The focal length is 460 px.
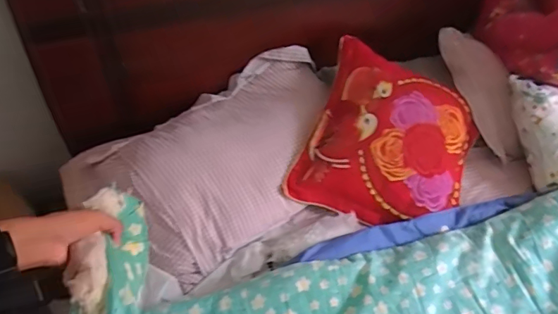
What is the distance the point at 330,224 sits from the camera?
106.1 cm

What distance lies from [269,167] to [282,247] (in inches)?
7.51

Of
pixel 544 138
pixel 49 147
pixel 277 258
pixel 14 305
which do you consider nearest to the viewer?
pixel 14 305

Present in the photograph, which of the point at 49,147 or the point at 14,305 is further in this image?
the point at 49,147

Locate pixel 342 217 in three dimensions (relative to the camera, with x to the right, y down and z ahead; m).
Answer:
(0.148, 0.141, 1.073)

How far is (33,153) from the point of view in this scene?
126.2 cm

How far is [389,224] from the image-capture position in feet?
3.512

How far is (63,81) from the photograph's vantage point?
1.126 meters

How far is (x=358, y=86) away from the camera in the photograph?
1.109 metres

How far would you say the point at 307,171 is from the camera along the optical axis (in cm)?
107.3

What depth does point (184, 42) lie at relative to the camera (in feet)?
3.767

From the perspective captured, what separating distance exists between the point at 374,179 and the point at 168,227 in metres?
0.485

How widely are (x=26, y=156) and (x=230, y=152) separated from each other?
1.975ft

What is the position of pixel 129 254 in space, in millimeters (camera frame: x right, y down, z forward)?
(-190, 124, 582)

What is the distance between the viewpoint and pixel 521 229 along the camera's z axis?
1.062 metres

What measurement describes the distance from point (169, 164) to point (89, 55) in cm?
32.6

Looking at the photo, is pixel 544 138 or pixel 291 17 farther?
pixel 291 17

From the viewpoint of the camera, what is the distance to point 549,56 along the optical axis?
114.5 centimetres

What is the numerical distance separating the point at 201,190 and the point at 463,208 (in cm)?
63.7

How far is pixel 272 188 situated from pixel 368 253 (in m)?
0.261

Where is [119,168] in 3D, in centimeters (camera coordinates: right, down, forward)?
(-37.5, 2.7, 107.5)

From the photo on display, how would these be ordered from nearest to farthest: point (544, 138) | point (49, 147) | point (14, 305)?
point (14, 305), point (544, 138), point (49, 147)
